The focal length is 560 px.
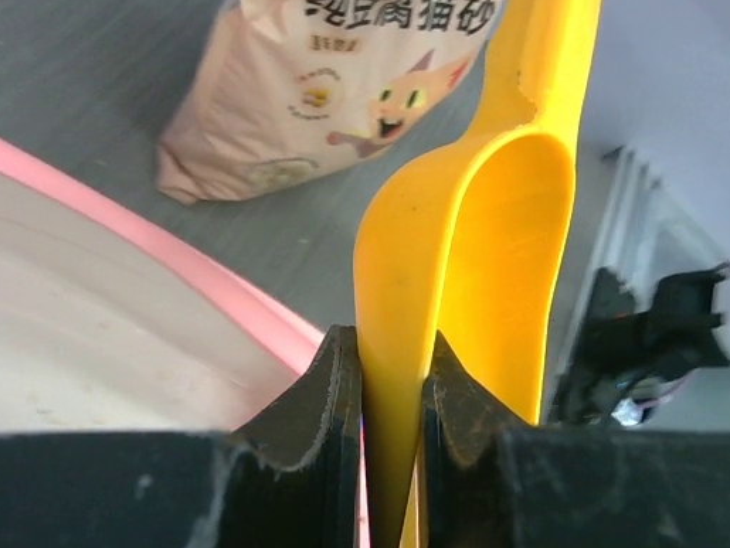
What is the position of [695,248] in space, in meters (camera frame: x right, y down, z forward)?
(0.470, -0.036, 0.758)

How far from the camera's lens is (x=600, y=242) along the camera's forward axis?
0.654 metres

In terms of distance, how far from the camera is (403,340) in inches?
4.32

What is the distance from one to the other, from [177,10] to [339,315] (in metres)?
0.277

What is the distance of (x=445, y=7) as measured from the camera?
1.161 ft

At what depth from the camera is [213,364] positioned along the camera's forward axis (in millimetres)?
385

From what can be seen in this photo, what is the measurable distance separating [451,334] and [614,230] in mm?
593

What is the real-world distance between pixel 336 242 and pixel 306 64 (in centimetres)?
18.0

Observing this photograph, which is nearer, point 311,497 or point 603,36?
point 311,497

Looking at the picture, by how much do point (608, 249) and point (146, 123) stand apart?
522 millimetres

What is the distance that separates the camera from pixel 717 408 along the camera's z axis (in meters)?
0.688

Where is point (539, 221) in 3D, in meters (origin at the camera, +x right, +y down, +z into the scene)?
(0.048, -0.015, 0.151)

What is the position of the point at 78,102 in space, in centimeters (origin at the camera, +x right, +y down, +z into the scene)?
(-19.8, -11.9, 39.4)

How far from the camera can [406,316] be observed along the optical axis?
11.0 cm

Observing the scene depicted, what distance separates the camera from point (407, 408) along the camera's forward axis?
107 millimetres

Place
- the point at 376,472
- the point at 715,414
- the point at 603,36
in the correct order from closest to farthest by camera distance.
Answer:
the point at 376,472, the point at 603,36, the point at 715,414

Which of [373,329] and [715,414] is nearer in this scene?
[373,329]

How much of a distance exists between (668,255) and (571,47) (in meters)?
0.678

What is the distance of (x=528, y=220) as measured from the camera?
0.152 m

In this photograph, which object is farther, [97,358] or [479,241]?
[97,358]

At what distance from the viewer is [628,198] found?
707mm

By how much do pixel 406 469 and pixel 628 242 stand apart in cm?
66.3

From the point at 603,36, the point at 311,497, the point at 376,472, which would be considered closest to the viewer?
the point at 311,497
